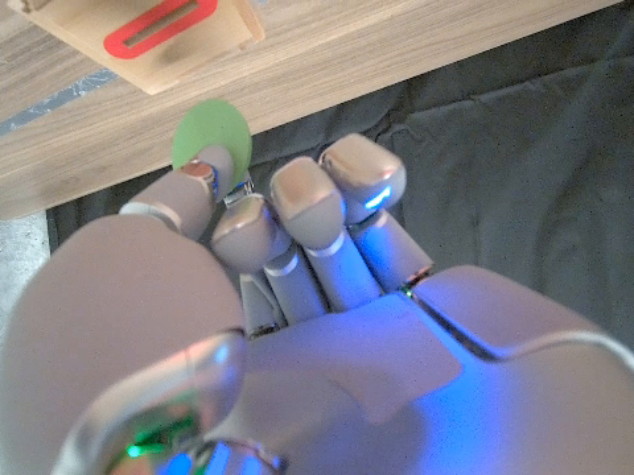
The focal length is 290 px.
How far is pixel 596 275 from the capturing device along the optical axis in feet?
1.728

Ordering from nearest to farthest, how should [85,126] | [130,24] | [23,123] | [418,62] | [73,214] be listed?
[130,24]
[23,123]
[85,126]
[418,62]
[73,214]

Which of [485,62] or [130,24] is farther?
[485,62]

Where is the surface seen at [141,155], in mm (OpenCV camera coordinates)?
(-297, -129, 460)

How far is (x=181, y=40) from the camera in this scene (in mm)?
159

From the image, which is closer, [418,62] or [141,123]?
[141,123]

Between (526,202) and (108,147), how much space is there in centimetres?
65.5

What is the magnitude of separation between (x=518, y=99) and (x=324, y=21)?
0.365 meters

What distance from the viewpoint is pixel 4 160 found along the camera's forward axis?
35.0 centimetres

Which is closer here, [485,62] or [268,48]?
[268,48]

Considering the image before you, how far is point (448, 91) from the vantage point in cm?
52.3

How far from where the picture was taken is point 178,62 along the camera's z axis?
17.3 centimetres

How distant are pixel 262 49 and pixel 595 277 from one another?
0.581 meters

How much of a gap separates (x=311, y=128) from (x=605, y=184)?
0.456 metres

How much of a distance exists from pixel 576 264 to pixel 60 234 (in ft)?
3.342

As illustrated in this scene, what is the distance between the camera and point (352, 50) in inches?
15.16

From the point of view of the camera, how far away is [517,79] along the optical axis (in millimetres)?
520

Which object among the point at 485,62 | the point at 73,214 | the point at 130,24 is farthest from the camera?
the point at 73,214

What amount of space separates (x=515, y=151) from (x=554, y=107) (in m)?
0.076

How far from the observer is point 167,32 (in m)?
0.149

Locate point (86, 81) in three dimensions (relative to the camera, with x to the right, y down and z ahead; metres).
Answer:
(-0.238, -0.149, 0.273)

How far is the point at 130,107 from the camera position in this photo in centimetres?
33.4

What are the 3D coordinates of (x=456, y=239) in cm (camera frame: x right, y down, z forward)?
(22.4, 0.4, 53.0)
